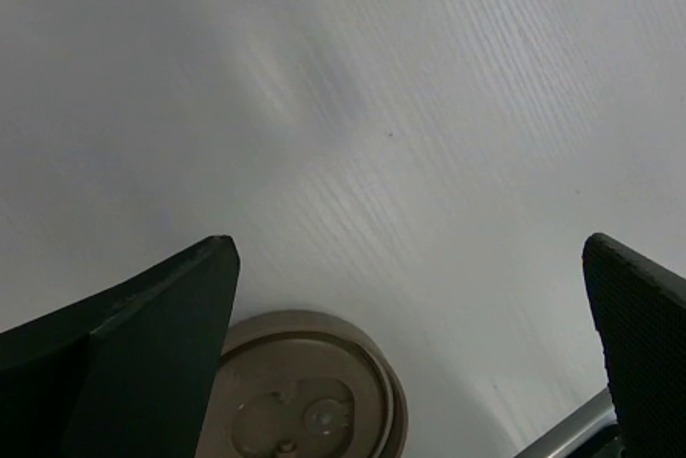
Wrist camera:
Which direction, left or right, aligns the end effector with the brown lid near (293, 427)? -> left
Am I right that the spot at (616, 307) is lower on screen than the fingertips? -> yes
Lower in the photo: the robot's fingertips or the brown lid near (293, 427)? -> the brown lid near (293, 427)
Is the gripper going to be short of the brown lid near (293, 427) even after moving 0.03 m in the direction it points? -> no
